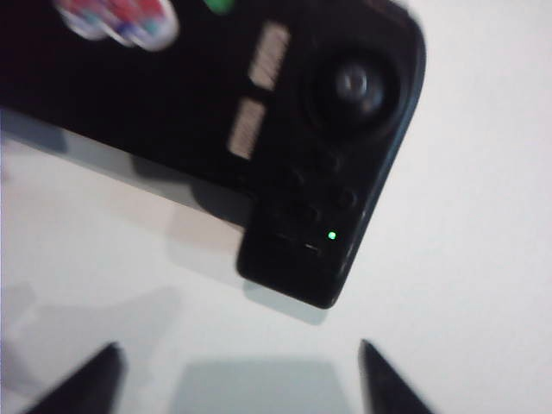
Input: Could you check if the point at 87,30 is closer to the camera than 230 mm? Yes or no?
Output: yes
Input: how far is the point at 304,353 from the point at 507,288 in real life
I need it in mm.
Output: ~91 mm
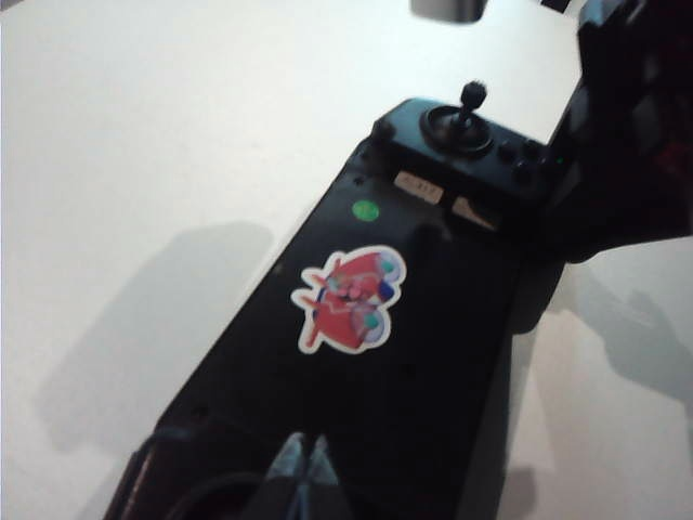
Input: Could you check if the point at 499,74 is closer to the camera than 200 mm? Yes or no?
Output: no
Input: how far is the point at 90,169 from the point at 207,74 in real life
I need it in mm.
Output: ~83 mm
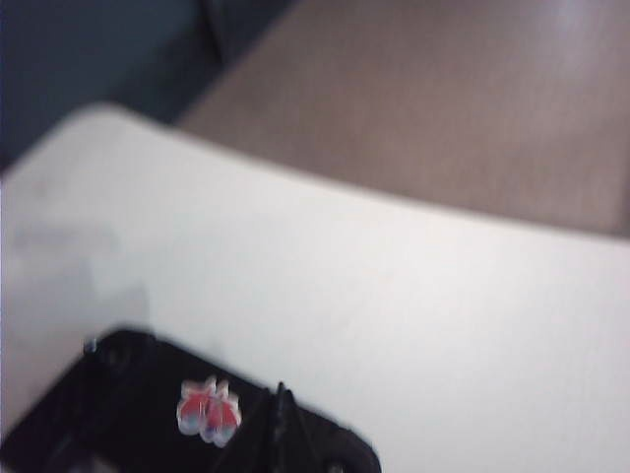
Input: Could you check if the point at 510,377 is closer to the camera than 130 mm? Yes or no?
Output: no
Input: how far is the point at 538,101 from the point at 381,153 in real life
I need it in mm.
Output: ~512 mm
